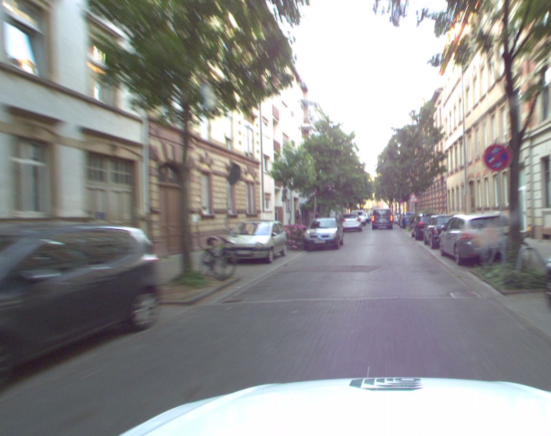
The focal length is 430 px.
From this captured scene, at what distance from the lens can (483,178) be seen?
84.1ft

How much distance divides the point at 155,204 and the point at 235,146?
10200 millimetres

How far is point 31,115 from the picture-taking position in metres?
11.9

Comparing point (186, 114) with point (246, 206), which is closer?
point (186, 114)

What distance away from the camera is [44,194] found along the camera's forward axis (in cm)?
1263

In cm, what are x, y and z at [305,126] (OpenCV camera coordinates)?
(357, -968, 4700)

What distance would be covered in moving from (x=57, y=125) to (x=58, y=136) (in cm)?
27

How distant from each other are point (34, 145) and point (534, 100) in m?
12.1

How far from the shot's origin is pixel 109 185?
603 inches

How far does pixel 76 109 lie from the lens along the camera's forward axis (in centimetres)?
1354

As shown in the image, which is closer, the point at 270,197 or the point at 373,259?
the point at 373,259

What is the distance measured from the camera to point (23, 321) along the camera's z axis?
4957 mm

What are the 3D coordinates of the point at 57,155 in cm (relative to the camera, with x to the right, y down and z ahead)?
(-534, -159, 1282)

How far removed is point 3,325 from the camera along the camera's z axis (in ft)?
15.6

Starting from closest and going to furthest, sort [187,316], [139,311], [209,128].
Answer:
[139,311] → [187,316] → [209,128]

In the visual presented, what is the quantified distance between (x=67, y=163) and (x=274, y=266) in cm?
626

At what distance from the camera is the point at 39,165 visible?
12.5 metres

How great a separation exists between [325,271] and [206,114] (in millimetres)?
5731

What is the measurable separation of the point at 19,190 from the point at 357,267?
8.65 meters

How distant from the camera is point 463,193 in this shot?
109 ft

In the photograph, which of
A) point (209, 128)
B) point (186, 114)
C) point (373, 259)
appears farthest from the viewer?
point (209, 128)

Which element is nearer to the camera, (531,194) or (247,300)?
(247,300)

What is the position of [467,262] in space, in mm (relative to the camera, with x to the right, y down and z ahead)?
(5671, 1320, 11985)
